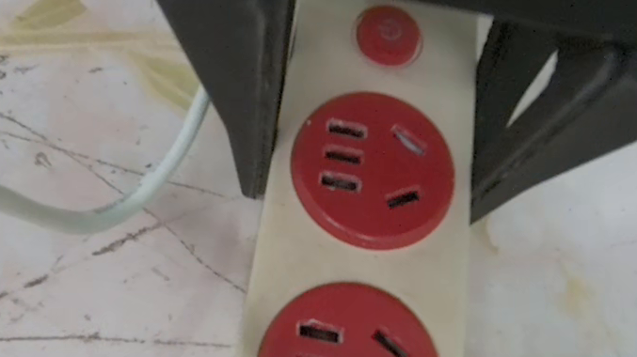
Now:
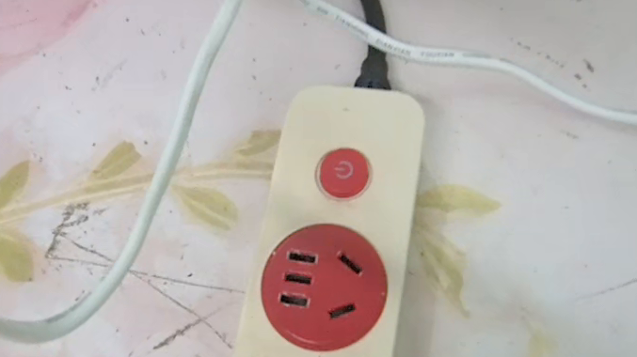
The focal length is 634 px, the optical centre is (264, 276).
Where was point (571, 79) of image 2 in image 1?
hidden
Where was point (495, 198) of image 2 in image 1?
hidden
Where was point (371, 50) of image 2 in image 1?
out of view
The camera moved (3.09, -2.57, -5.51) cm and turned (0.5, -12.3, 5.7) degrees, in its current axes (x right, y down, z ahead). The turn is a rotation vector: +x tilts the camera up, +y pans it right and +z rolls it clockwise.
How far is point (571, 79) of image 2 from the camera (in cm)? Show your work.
In image 1: hidden, so can't triangulate
Depth ≈ 23.9 cm
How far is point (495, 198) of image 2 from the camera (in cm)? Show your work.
In image 1: hidden, so can't triangulate
Depth ≈ 22.9 cm
